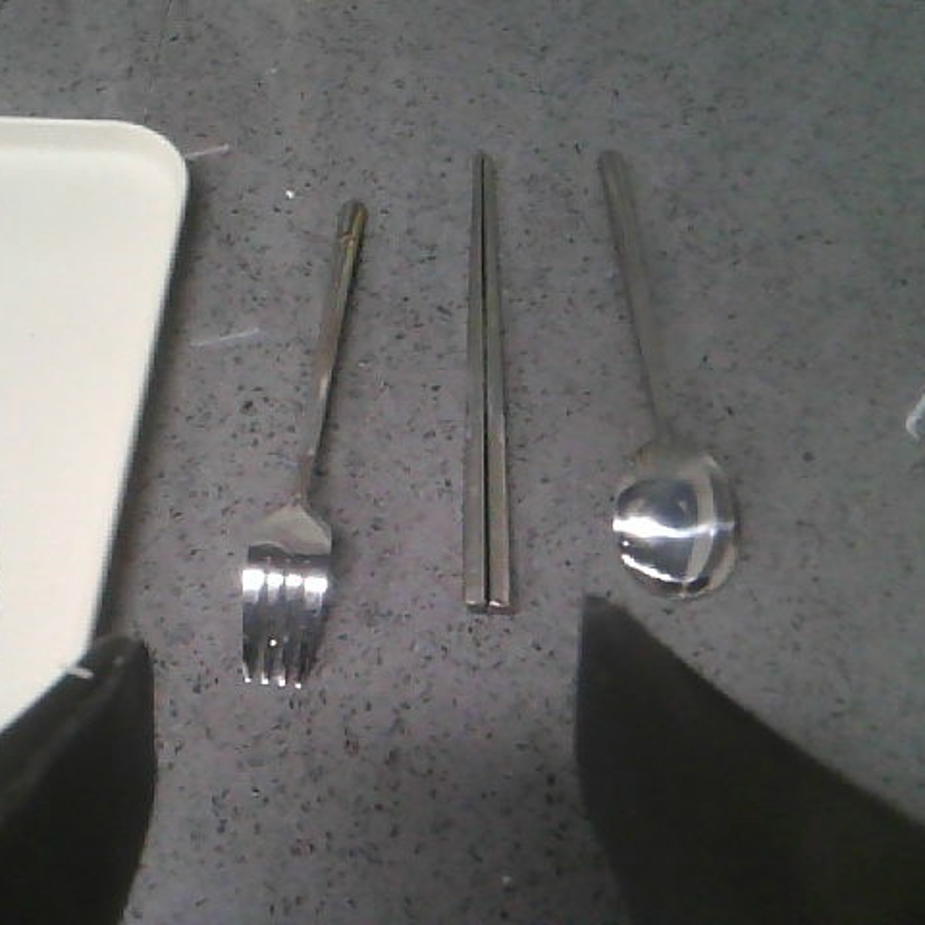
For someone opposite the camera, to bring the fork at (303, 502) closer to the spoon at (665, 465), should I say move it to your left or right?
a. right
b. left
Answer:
b. left
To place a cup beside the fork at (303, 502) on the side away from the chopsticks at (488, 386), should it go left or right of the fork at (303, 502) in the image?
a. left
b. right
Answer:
a. left
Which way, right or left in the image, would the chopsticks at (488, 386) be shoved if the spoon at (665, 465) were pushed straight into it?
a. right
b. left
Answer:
b. left
